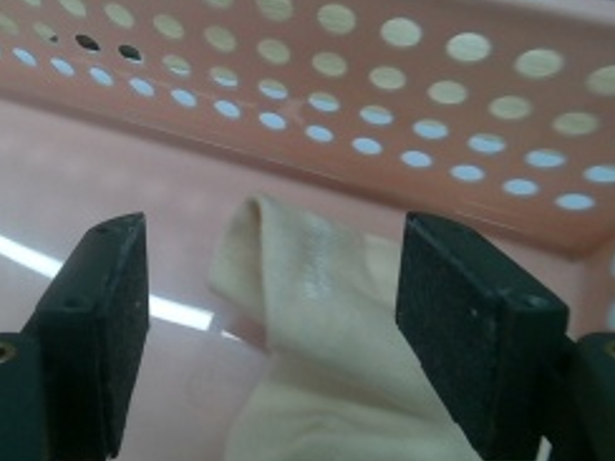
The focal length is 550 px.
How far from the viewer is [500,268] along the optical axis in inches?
3.31

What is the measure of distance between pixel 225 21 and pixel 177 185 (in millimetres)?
64

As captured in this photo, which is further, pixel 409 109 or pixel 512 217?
pixel 512 217

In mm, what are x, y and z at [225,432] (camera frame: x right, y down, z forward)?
(-24, 59, 157)

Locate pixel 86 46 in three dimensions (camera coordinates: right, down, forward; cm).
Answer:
(-6.9, -5.8, 16.3)

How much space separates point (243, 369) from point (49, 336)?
10.3cm

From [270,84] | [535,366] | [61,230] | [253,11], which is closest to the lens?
[535,366]

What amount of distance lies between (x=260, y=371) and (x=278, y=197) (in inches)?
2.24

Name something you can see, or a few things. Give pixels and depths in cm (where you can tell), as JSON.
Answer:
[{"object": "pink perforated basket", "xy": [402, 64], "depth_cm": 13.6}, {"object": "cream cloth", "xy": [328, 379]}]

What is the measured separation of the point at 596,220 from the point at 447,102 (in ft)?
0.196

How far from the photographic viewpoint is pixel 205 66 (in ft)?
0.511

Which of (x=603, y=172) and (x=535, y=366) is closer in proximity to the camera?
(x=535, y=366)

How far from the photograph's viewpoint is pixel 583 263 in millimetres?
178

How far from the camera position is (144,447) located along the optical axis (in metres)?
0.154

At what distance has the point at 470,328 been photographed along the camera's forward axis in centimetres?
8.2

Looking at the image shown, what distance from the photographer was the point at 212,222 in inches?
7.07

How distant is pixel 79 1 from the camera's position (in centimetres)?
14.5

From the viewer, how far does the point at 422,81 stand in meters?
0.139
